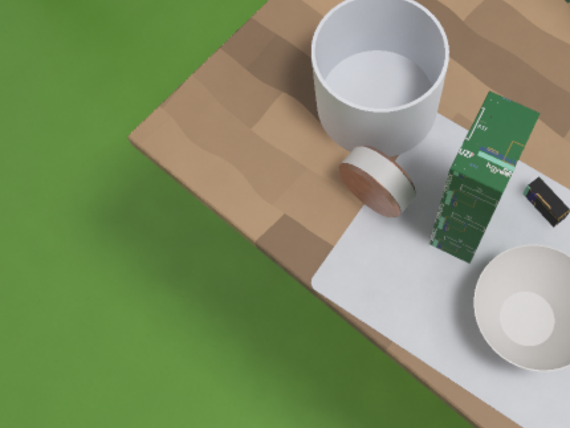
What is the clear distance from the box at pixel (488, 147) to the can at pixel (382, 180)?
3.4 centimetres

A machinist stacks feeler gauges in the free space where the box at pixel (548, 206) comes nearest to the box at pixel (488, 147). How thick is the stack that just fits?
2.6 centimetres

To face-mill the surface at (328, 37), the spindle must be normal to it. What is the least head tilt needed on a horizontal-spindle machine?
0 deg

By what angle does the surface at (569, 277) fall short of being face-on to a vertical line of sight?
61 deg

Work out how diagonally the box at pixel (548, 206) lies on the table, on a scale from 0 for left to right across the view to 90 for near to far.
54 deg

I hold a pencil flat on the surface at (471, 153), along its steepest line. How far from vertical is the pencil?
90 deg

